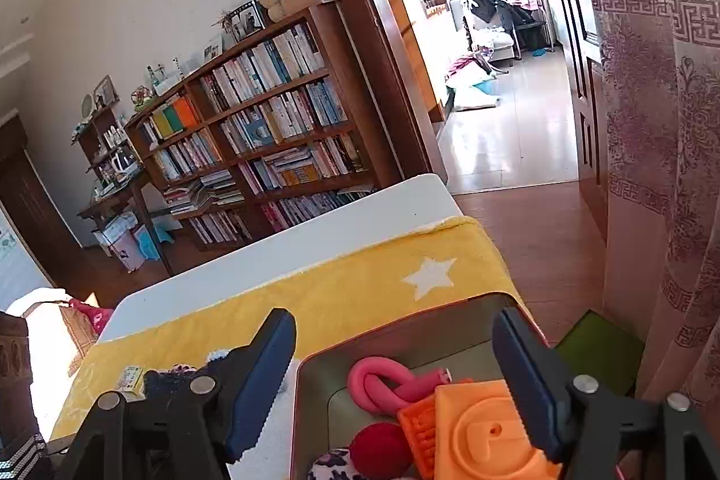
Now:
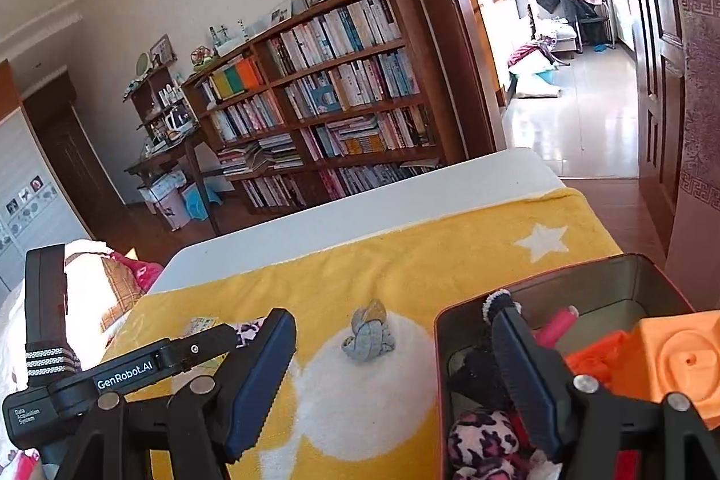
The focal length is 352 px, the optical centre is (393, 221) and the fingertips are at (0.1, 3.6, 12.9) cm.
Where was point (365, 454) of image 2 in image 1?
out of view
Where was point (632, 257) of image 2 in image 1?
[492, 296]
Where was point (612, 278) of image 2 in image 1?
[476, 318]
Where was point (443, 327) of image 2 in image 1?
[311, 374]
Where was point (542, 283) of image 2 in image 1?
[400, 328]
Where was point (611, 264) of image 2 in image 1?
[470, 305]
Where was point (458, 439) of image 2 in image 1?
[313, 477]
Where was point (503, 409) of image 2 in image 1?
[354, 451]
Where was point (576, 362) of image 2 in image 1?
[404, 418]
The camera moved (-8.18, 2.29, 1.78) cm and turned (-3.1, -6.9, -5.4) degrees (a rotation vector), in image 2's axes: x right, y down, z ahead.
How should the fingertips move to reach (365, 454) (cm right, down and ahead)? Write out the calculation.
Same point in image 1: out of view, so can't triangulate
Depth ≈ 22.4 cm
Right of the camera ≈ -2.1 cm
Down from the camera ≈ 17.7 cm
Offset = (right, down, depth) - fingertips = (-2.1, 17.7, 22.4) - (0.1, 3.6, 12.9) = (-2.2, 14.1, 9.5) cm
Between the fingers? no
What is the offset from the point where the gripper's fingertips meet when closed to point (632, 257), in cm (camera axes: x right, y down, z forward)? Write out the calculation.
Same point in image 1: (492, 296)
Lens distortion: too large to triangulate
Depth ≈ 22.3 cm
Right of the camera ≈ 18.3 cm
Down from the camera ≈ 2.8 cm
Offset = (right, down, depth) - fingertips = (18.3, 2.8, 22.3) - (0.1, 3.6, 12.9) = (18.2, -0.8, 9.4) cm
Between the fingers? no
